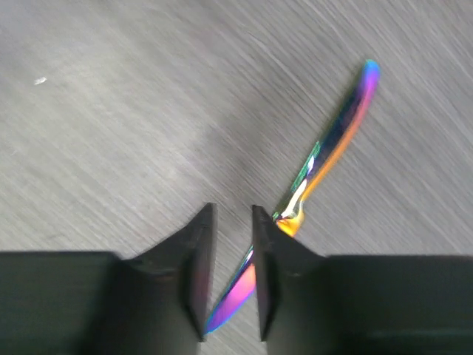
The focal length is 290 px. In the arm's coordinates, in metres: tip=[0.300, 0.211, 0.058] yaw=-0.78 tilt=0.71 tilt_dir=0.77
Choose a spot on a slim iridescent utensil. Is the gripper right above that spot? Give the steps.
Slim iridescent utensil: pixel (288, 216)
Going straight down, the gripper lands at: (232, 193)
Error right in the image ≈ 0.037 m
Error up in the image ≈ -0.015 m
Image right, in the arm's axes = (cos(yaw), sin(yaw)) = (cos(-0.78), sin(-0.78)) = (0.711, -0.703)
Image up, in the arm's axes = (-sin(yaw), cos(yaw)) = (0.703, 0.711)
Move = error right × image right + error up × image up = 0.037 × (0.711, -0.703) + (-0.015) × (0.703, 0.711) = (0.016, -0.037) m
Target = tip + move = (0.300, 0.211) + (0.016, -0.037) = (0.316, 0.174) m
Length of the move = √(0.016² + (-0.037)²) = 0.040 m
Lined up (within 0.02 m)? 0.040 ≥ 0.02, so no
